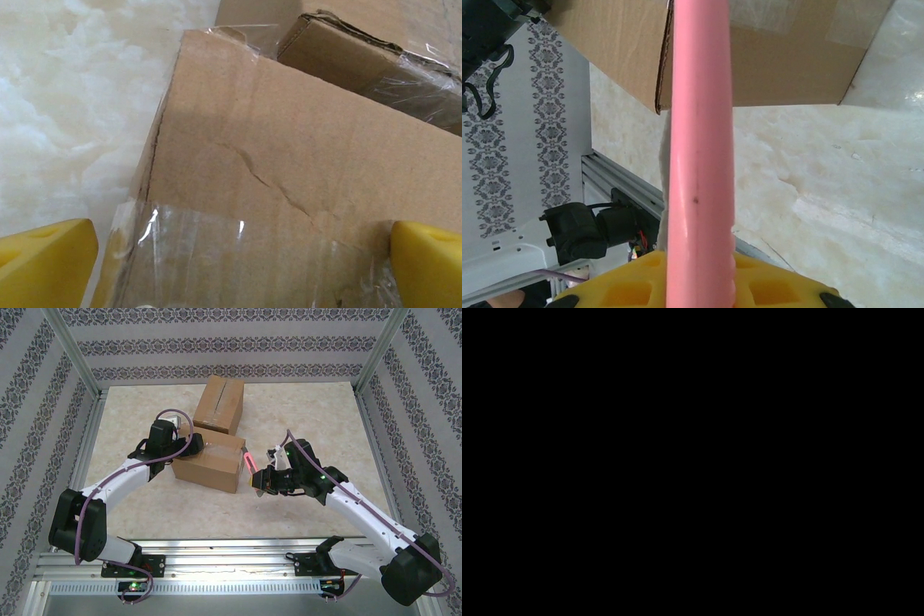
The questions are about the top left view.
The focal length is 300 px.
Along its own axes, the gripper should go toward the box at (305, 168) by two centimetres to the right and two centimetres up.
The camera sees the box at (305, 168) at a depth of nine centimetres.
